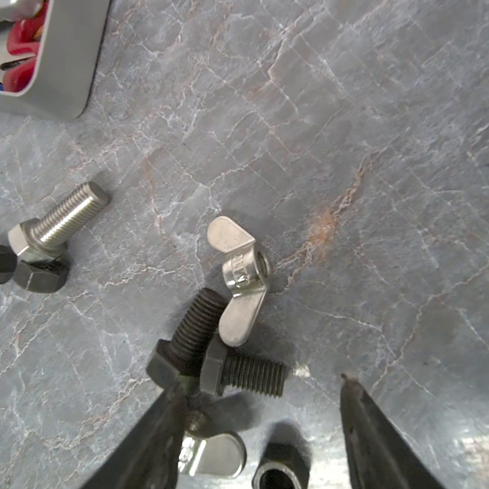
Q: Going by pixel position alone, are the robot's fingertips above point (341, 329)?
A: no
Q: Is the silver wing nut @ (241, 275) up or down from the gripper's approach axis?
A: up
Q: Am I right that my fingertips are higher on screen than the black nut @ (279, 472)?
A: yes
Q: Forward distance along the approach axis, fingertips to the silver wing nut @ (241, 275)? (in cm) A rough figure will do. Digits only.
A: 4
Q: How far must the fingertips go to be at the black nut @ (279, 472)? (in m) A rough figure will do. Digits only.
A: 0.05
